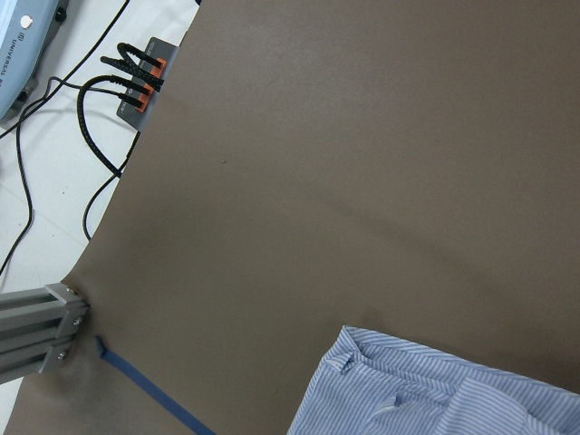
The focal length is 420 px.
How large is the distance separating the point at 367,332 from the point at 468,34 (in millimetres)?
203

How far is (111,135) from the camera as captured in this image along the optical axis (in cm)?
47.9

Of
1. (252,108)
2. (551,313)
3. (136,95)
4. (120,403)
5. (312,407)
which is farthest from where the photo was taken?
(136,95)

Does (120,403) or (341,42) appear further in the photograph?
(120,403)

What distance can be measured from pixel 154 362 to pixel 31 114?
0.373 m

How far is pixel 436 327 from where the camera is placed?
26.5 centimetres

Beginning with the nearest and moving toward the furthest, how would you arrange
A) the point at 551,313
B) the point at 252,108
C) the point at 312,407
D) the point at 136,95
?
the point at 551,313
the point at 312,407
the point at 252,108
the point at 136,95

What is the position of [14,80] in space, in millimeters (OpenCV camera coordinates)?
(-324, -159, 489)

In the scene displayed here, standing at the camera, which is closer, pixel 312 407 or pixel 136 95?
pixel 312 407

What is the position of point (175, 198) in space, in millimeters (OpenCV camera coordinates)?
(-91, -14, 331)

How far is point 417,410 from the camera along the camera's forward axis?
265 mm

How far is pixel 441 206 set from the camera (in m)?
0.268

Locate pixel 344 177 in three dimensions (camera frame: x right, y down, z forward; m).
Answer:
(0.037, -0.027, 0.289)

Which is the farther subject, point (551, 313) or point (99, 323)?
point (99, 323)

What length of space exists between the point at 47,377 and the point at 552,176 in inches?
16.43

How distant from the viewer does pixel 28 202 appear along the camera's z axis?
0.514 meters

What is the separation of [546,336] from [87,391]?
34.5 cm

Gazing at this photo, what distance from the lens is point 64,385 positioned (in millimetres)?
357

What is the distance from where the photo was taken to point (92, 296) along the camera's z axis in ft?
1.147

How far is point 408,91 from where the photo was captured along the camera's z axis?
0.912ft

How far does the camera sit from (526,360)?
0.818 feet

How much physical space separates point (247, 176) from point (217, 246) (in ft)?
0.190

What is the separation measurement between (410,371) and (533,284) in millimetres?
92
